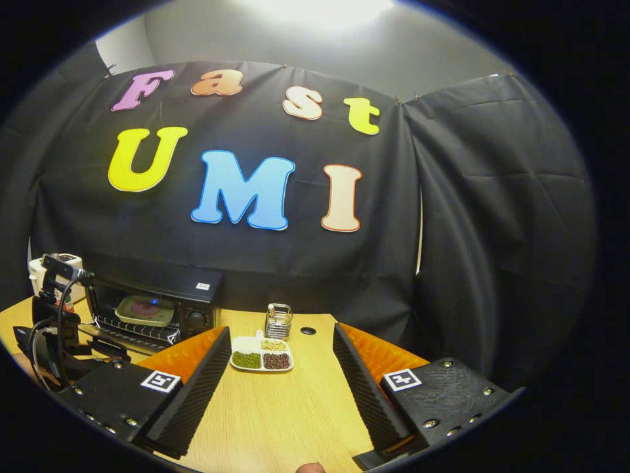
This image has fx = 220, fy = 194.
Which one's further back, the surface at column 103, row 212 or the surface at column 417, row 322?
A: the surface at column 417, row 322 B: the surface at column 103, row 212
A

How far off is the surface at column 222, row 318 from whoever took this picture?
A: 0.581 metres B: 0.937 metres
A

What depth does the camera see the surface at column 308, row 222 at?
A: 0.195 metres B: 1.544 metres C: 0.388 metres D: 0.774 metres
D

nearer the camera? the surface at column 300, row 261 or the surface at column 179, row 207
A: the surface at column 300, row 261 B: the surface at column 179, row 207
B

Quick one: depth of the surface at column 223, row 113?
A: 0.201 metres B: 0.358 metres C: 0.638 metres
C

